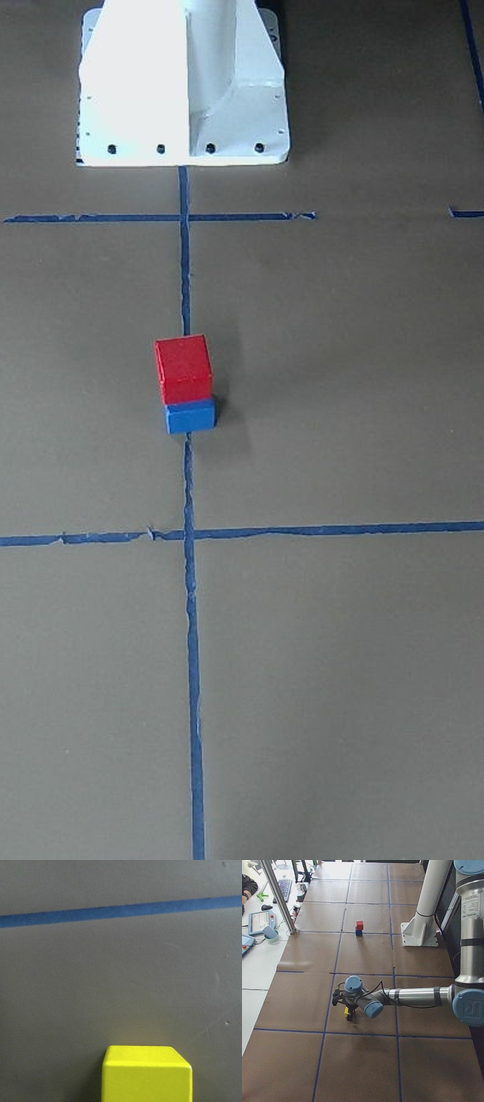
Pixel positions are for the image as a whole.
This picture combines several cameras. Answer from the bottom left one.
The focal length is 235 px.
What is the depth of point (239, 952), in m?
0.188
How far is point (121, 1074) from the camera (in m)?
0.128
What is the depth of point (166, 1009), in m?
0.182
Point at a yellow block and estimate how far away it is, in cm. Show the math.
Position in the image: (147, 1074)
Edge pixels: (102, 1073), (192, 1073)
Size in the image = 192 - 102 = 90 px
Physical size: about 5.0 cm
Distance = focal length * physical size / size in the image = 235 * 5.0 / 90 = 13.1 cm
